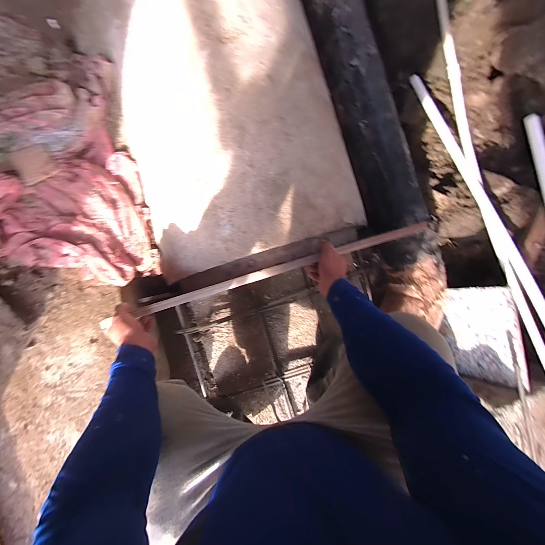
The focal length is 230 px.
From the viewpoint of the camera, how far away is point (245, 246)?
0.53 metres

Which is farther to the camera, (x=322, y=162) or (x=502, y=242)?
(x=502, y=242)

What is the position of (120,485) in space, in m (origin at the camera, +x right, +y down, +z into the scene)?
(-0.201, 0.281, 0.302)

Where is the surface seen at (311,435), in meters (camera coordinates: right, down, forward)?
(0.070, 0.289, 0.407)

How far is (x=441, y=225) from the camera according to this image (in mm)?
880

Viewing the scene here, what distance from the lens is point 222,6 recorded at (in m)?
0.52

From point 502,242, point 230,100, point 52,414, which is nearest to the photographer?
point 230,100

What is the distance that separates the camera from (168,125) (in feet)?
2.03

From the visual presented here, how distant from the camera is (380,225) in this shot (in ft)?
2.51

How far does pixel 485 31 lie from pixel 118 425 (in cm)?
138.2

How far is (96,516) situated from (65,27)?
1092 millimetres

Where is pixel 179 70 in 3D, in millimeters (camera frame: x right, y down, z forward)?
(-231, -500, 566)

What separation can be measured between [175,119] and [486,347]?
3.859ft

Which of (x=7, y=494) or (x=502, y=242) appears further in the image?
(x=502, y=242)

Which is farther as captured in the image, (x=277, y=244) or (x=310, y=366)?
(x=310, y=366)

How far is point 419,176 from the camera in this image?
878 mm

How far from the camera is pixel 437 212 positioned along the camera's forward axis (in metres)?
0.87

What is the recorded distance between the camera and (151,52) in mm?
560

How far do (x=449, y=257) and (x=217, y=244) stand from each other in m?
0.94

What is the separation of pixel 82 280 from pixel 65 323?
0.12 m

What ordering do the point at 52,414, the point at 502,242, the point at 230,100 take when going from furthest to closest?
1. the point at 502,242
2. the point at 52,414
3. the point at 230,100

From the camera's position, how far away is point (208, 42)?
1.690 feet

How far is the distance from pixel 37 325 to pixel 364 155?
1.06 m
